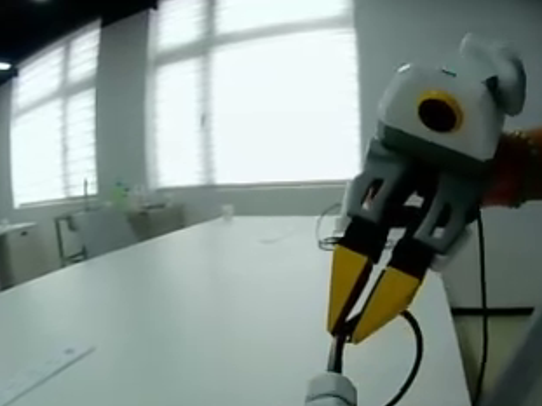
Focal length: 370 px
(1) How far into the scene is the spot at x=514, y=260, counting from the camera? I need it in m.
Solution: 2.04 m
(2) Not the pixel distance, the real one: how far is the spot at x=514, y=260 from the spot at x=290, y=208? I need it in m.
Solution: 1.60 m
(3) Does the spot at x=190, y=145 lie beyond 1.5 m of the camera? Yes or no?
Solution: yes
(4) What's the depth of the spot at x=77, y=54 in this frame? I need it in m.
Solution: 3.32 m
(5) Please tell me the depth of the spot at x=290, y=208 as seen from the camera. I need it in m.
Solution: 2.58 m
